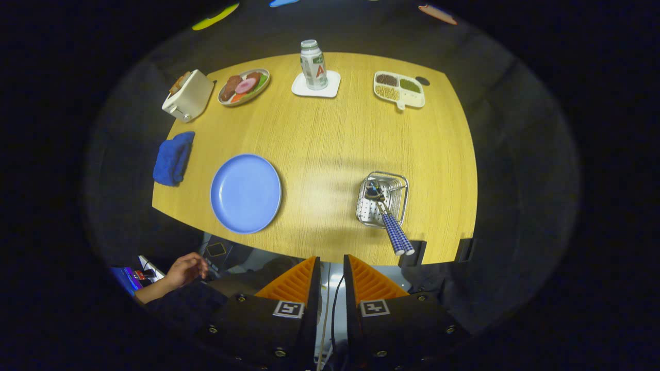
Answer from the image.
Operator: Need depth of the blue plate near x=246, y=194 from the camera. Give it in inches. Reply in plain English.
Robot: Measured from the camera, the blue plate near x=246, y=194 is 14.4 inches away.
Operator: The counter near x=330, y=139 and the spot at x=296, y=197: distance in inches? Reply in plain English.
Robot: From the counter near x=330, y=139 to the spot at x=296, y=197 it is 6.9 inches.
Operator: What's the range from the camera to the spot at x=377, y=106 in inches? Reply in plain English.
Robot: Along the camera's viewing axis, the spot at x=377, y=106 is 15.3 inches out.
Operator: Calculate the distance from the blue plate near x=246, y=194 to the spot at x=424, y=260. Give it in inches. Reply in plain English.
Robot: Straight-line distance, the blue plate near x=246, y=194 to the spot at x=424, y=260: 18.3 inches.
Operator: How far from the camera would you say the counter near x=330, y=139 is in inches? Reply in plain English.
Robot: The camera sees the counter near x=330, y=139 at a depth of 15.1 inches.
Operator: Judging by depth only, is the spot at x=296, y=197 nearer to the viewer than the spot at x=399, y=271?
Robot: Yes
